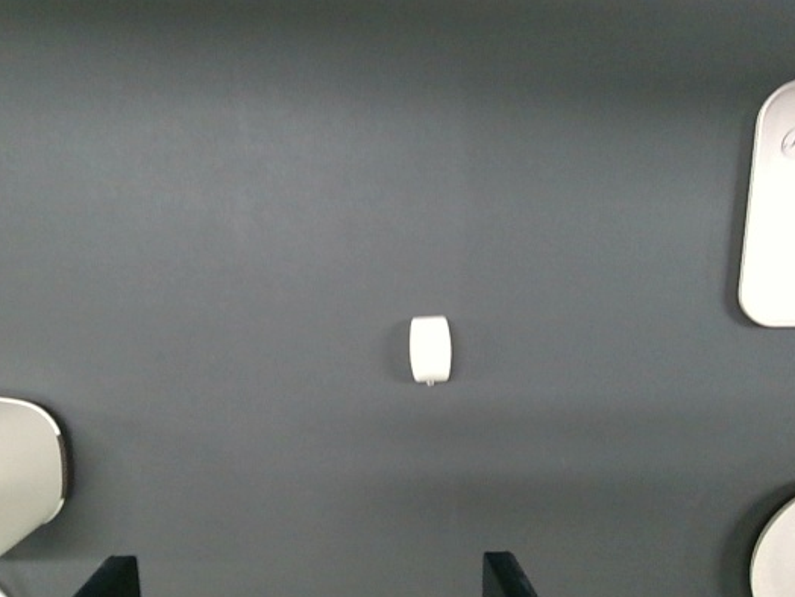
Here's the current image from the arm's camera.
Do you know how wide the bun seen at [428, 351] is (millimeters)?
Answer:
40 millimeters
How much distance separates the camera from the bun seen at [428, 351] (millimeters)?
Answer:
556 millimeters
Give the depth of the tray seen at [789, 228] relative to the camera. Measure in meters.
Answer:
0.553 meters
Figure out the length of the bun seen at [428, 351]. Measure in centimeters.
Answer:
6.6 centimeters
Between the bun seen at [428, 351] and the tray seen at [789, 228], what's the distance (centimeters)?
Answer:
36.2 centimeters
